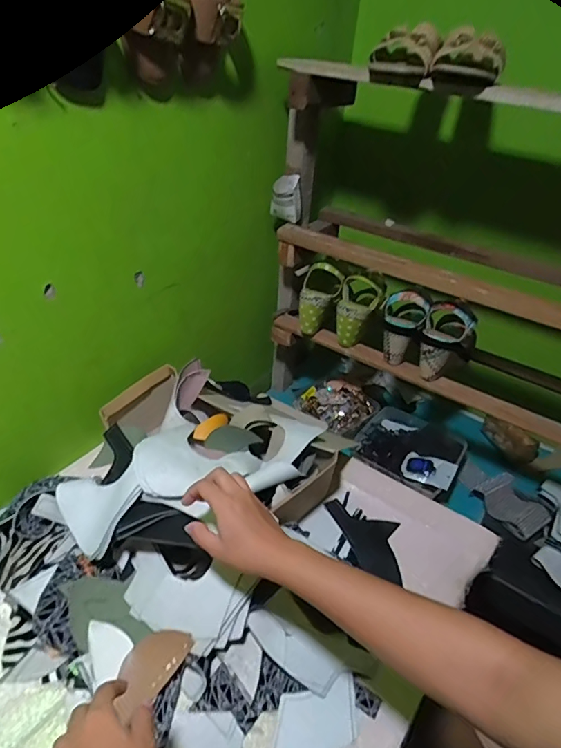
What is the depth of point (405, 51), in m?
0.66
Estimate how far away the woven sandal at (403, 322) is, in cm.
84.2
